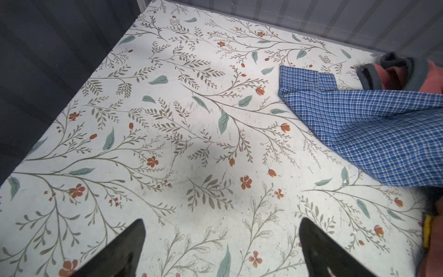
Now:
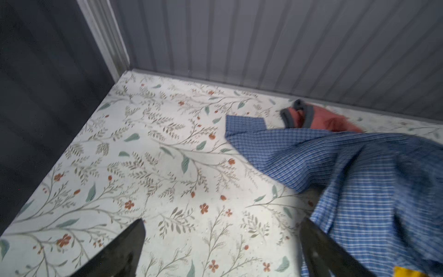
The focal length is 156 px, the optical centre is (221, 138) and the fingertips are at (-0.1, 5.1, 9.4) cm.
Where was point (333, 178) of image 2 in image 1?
out of view
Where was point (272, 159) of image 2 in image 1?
[348, 132]
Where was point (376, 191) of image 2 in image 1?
out of view
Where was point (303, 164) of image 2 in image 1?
[414, 147]
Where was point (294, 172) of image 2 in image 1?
[392, 156]
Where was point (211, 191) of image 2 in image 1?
[256, 161]
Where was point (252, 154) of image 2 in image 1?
[319, 121]
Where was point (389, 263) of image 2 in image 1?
out of view
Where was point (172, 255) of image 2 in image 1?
[202, 234]
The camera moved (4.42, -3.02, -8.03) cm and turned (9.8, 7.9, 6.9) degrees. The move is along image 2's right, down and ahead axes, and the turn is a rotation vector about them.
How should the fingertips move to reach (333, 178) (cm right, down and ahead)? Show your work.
Match in image 1: out of view, so can't triangulate
Estimated depth ≈ 23.9 cm
Right of the camera ≈ 17.2 cm
Down from the camera ≈ 5.7 cm
Offset = (right, down, depth) - fingertips = (17.2, 5.7, 23.9) - (-0.1, 5.1, 9.4) = (17.3, 0.6, 14.5) cm
Between the fingers? no
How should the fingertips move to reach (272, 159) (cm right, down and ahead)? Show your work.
Match in image 1: (348, 132)
Lens distortion: small
Without the rotation = (348, 132) rotated by (-9.8, -7.9, -6.9) degrees = (316, 145)
Parallax in x = 316 - 272 = 44 px
Pixels from centre = 316 - 221 = 95 px
Depth = (focal length × move right - pixels from centre × move ahead) / parallax = (156 × 4.42 - 95 × (-8.03)) / 44 = (689.52 - (-762.85)) / 44 = 1452.37 / 44 = 33.0 cm
Right of the camera ≈ 10.7 cm
Down from the camera ≈ 4.3 cm
Offset = (right, down, depth) - fingertips = (10.7, 4.3, 33.0) - (-0.1, 5.1, 9.4) = (10.8, -0.8, 23.6) cm
Between the fingers? no
